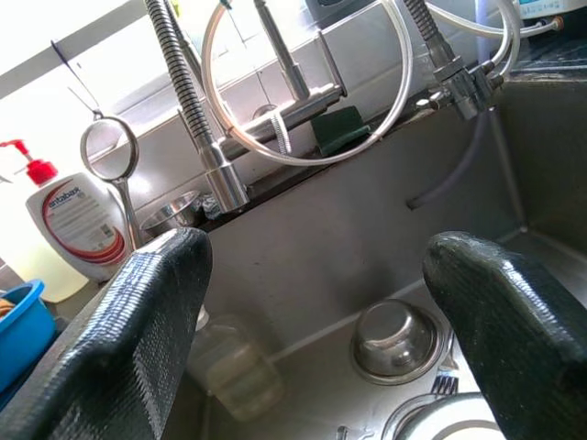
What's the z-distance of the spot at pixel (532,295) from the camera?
6.3 cm.
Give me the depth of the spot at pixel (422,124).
44.1 cm.
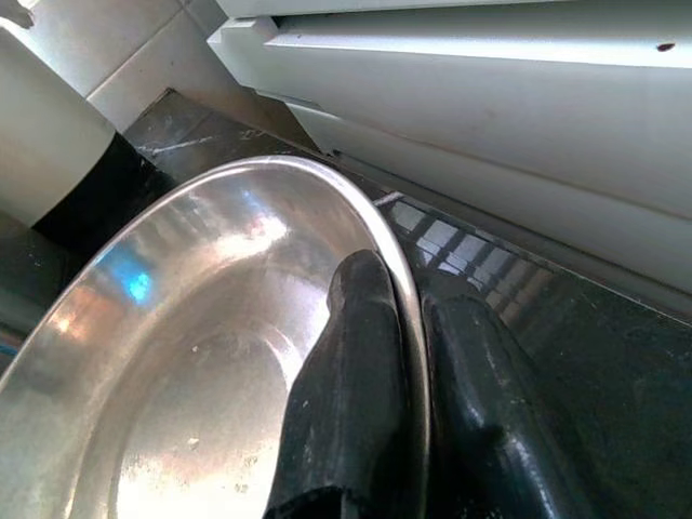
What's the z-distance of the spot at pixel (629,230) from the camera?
17.5 cm.
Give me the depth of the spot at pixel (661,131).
12.7 cm.
